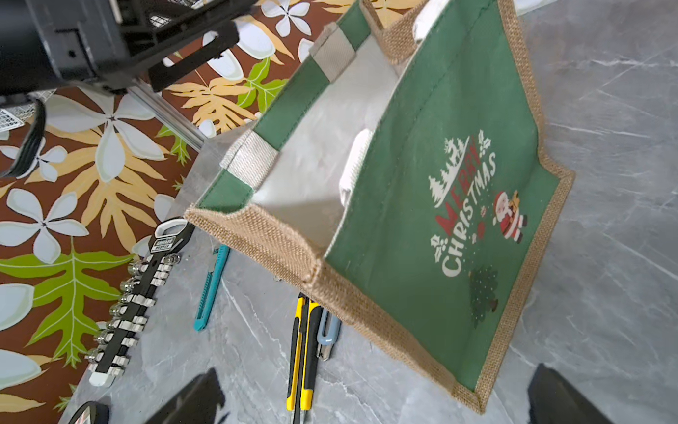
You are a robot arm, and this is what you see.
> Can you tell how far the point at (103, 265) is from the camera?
80.5 centimeters
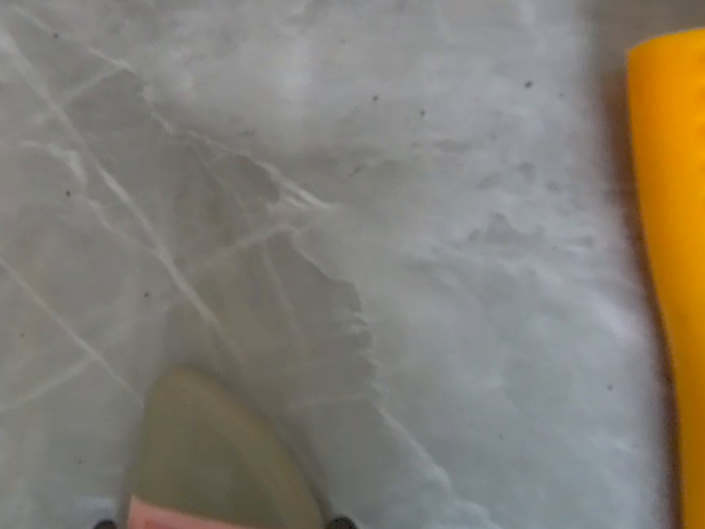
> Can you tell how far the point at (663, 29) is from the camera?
11.0 centimeters
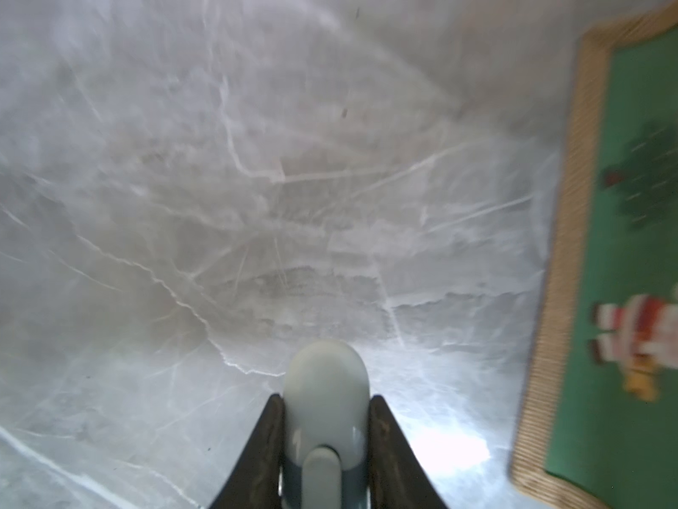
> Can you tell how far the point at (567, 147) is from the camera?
17.5 centimeters
